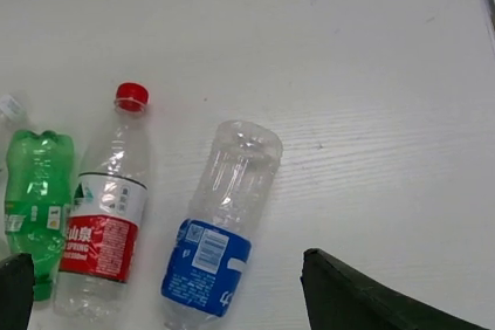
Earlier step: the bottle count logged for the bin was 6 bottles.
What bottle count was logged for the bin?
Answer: The logged count was 6 bottles.
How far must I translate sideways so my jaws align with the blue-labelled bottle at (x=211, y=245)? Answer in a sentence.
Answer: Seen from the wrist camera, the blue-labelled bottle at (x=211, y=245) is offset from the fingertips by 1.1 inches to the right.
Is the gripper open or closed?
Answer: Open
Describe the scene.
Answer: Several plastic bottles lie on a pale surface, mostly toward the left. They include a green one, a clear one with a red cap and a red and white label, and a clear one with a blue label. Dark gripper fingers show at the lower edges of the picture.
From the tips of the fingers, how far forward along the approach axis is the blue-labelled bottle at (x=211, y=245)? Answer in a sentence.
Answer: Looking down the gripper's axis, the fingertips are behind the blue-labelled bottle at (x=211, y=245) by 5.3 inches.
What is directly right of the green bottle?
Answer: A clear bottle with a red cap
